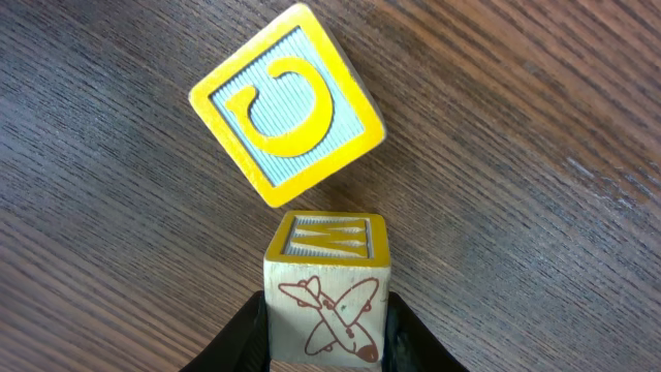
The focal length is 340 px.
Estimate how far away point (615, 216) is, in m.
0.094
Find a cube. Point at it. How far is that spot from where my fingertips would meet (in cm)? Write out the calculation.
Where the fingertips would meet: pixel (326, 308), depth ≈ 9.5 cm
Cube: pixel (326, 258), depth ≈ 8.0 cm
Ahead = object depth - fingertip depth = 8.0 - 9.5 = -1.5 cm
Right of the fingertips ≈ 0.0 cm
Down from the fingertips ≈ -1.7 cm
Total distance = √(ahead² + right² + down²) = √((-1.5)² + 0.0² + (-1.7)²) = 2.3 cm
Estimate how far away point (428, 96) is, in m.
0.089
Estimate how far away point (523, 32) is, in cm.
8.2
